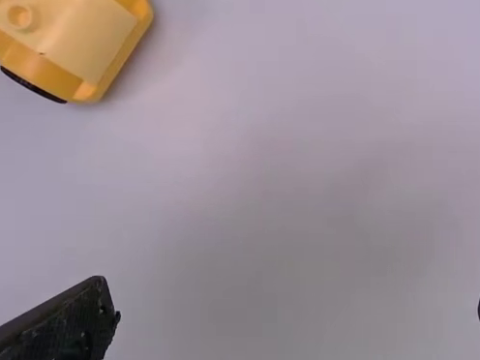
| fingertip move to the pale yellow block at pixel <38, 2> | Left by 9.1 cm, then up by 6.4 cm, then forward by 7.3 cm. |
